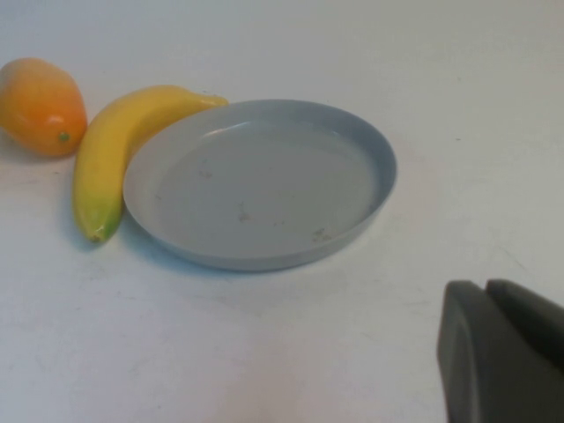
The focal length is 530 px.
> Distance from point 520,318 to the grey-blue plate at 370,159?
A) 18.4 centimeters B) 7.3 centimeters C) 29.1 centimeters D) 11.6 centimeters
C) 29.1 centimeters
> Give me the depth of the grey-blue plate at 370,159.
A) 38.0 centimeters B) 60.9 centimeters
A) 38.0 centimeters
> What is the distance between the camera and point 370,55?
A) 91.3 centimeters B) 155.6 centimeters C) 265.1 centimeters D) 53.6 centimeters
D) 53.6 centimeters
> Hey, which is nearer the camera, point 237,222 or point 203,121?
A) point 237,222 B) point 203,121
A) point 237,222
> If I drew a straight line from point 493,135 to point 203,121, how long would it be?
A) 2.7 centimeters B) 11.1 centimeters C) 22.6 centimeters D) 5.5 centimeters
C) 22.6 centimeters
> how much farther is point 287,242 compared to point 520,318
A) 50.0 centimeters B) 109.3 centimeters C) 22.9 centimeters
C) 22.9 centimeters
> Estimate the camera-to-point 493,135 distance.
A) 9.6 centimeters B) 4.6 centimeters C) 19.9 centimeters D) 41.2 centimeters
D) 41.2 centimeters
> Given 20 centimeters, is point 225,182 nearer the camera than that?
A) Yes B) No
B) No
